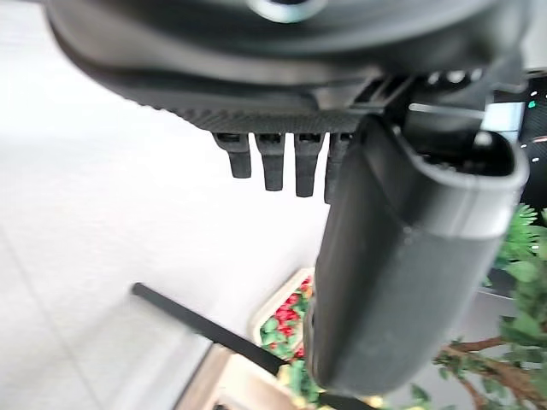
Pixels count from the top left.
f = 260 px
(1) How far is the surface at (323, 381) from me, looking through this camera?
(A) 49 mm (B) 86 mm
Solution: (B)
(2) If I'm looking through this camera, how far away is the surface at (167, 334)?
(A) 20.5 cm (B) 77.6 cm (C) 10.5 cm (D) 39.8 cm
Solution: (B)
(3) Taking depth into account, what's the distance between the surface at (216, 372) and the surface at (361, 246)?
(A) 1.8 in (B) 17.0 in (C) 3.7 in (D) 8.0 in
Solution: (B)
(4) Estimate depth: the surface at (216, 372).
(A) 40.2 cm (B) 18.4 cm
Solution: (A)
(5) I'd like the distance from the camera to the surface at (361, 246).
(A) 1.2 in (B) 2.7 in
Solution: (B)
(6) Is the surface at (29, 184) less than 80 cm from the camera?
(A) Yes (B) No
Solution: (A)
